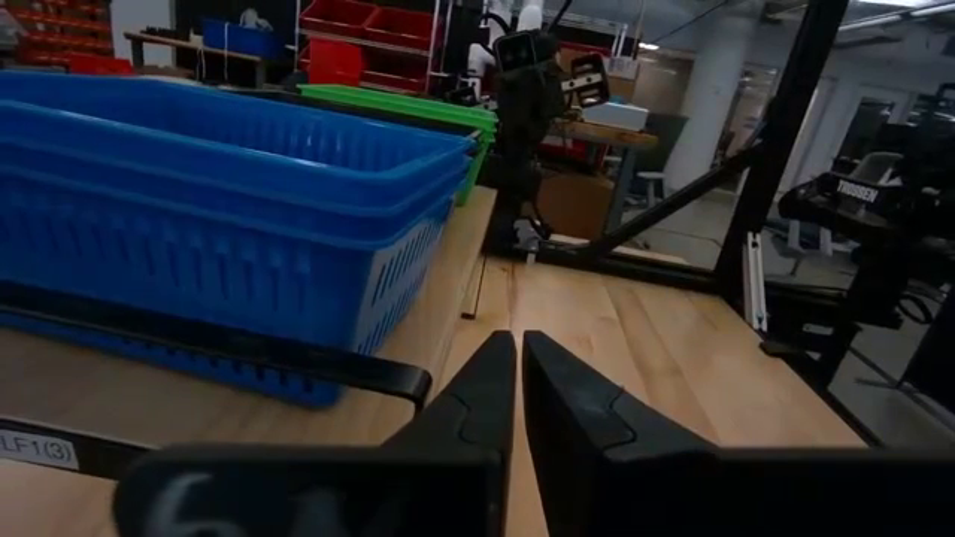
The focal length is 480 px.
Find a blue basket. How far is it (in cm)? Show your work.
Location: (227, 36)
Edges: (203, 31), (280, 46)
Span in the image = √((280 − 203)² + (46 − 31)²) = 78 px
Real span ≈ 67.1 cm
Depth = focal length × real span / span in the image = 480 × 67.1 / 78 = 412.9 cm
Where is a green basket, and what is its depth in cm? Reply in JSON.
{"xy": [390, 105], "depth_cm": 37.3}
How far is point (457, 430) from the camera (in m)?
0.063
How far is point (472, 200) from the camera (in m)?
0.427
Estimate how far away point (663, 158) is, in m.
3.762
